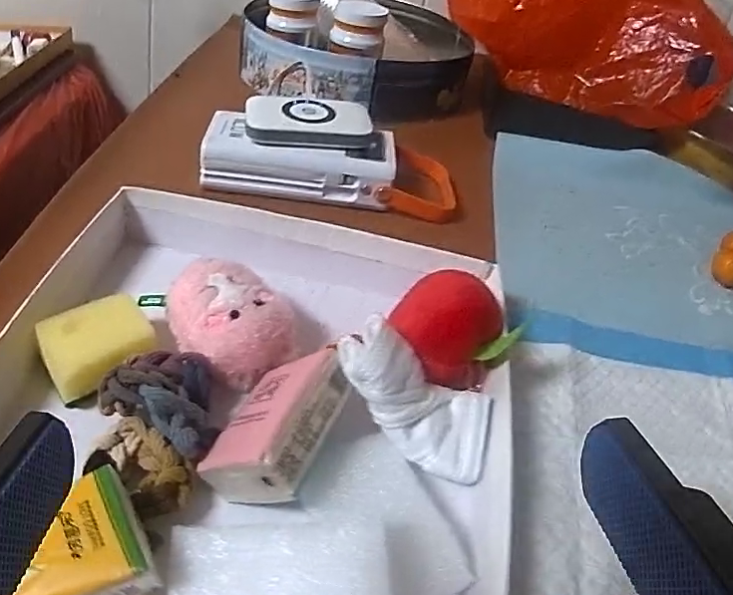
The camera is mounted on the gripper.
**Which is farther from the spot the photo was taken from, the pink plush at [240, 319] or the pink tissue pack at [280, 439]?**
The pink plush.

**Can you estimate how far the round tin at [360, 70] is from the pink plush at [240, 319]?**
33.3 centimetres.

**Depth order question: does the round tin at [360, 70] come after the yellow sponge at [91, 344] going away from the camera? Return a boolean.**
True

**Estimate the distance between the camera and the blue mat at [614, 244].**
50.2 centimetres.

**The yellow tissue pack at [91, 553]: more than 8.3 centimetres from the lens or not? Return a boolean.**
True

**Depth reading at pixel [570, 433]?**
34.0 centimetres.

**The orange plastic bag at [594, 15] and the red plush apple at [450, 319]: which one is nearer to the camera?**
The red plush apple.

